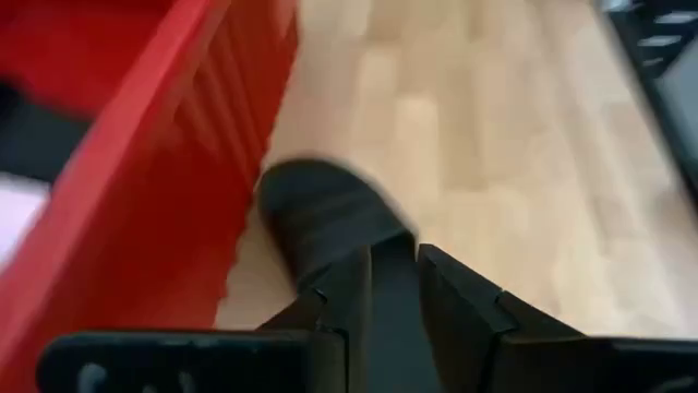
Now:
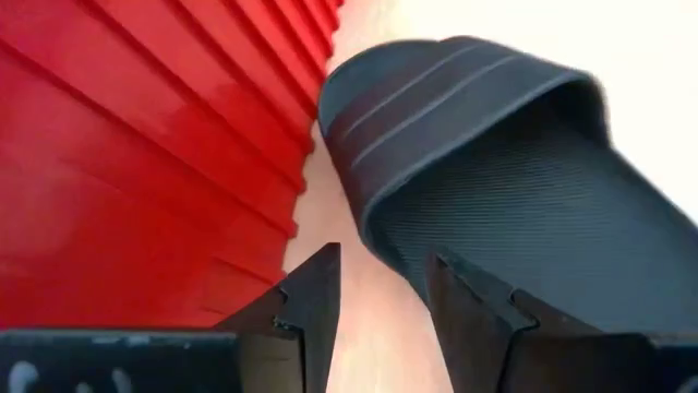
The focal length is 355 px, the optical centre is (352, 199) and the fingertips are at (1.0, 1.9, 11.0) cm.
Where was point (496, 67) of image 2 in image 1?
[376, 214]
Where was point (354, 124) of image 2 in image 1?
[292, 218]
